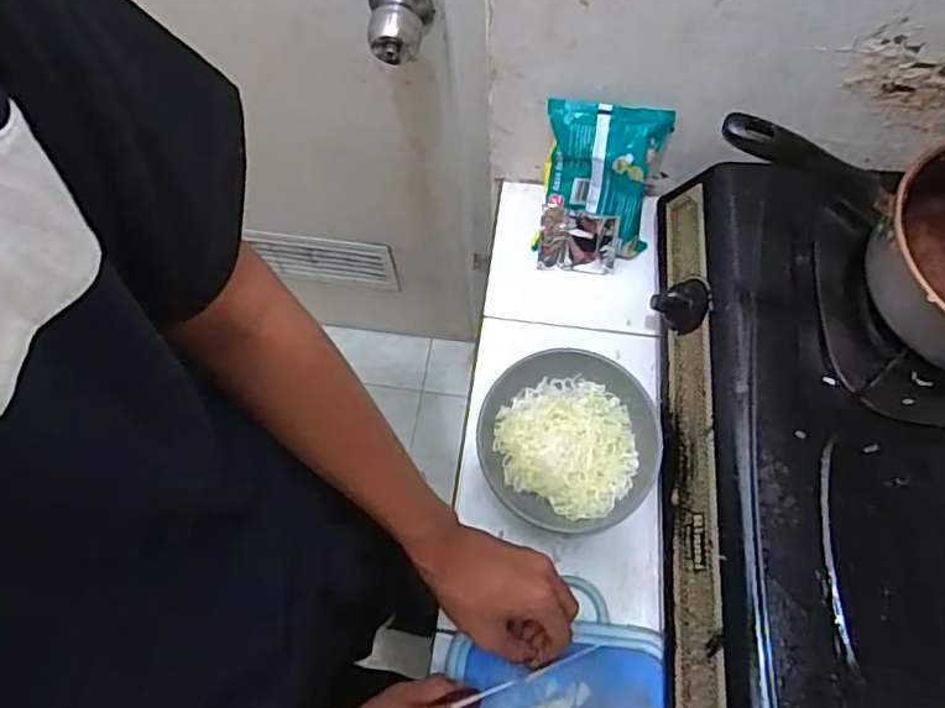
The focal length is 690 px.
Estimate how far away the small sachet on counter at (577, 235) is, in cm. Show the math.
Edge pixels: (536, 240), (618, 240)
Physical size ≈ 8.6 cm
Apparent size = 618 - 536 = 82 px
Distance from the camera = focal length × physical size / apparent size = 690 × 8.6 / 82 = 72.4 cm
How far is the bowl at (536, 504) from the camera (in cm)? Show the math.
Edge pixels: (569, 347), (569, 536)
Physical size ≈ 17.5 cm
Apparent size = 536 - 347 = 189 px
Distance from the camera = focal length × physical size / apparent size = 690 × 17.5 / 189 = 63.9 cm
